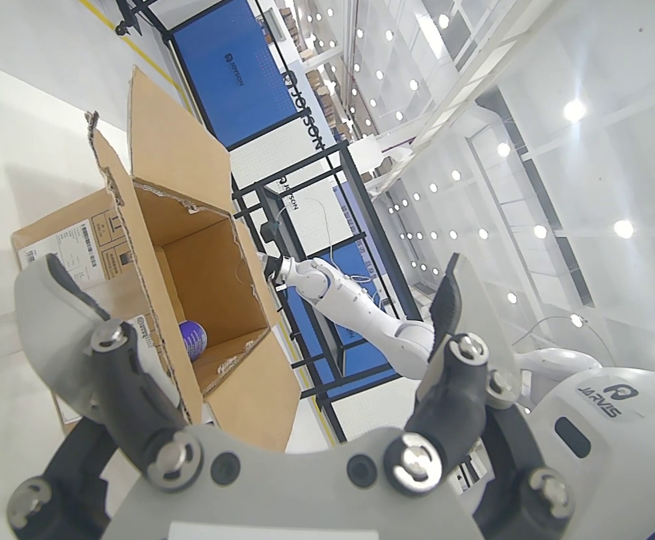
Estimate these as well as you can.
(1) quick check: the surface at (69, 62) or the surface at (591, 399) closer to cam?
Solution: The surface at (591, 399)
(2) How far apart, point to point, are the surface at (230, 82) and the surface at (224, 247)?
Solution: 3.32 m
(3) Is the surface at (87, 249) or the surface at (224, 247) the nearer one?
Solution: The surface at (87, 249)
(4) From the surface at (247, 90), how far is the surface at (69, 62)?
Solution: 1.94 m
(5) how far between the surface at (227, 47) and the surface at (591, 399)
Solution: 3.94 m
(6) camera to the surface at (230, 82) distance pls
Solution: 3.14 m
